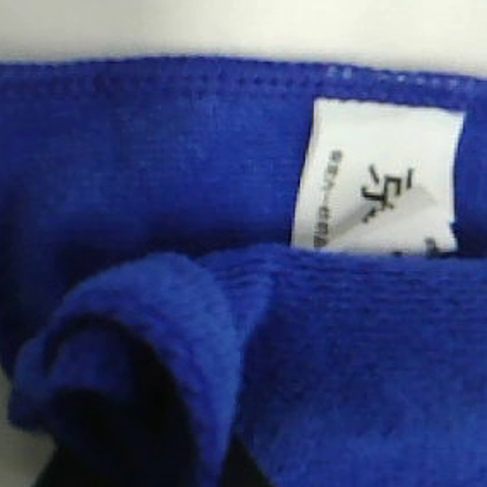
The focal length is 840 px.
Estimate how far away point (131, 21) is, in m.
0.124
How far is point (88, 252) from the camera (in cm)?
12.5
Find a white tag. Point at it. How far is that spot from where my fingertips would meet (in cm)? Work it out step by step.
Where the fingertips would meet: pixel (143, 467), depth ≈ 12.1 cm
White tag: pixel (374, 196), depth ≈ 13.6 cm
Ahead = object depth - fingertip depth = 13.6 - 12.1 = 1.5 cm
Right of the fingertips ≈ 3.7 cm
Down from the fingertips ≈ -4.0 cm
Total distance = √(ahead² + right² + down²) = √(1.5² + 3.7² + (-4.0)²) = 5.7 cm
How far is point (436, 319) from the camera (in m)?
0.132
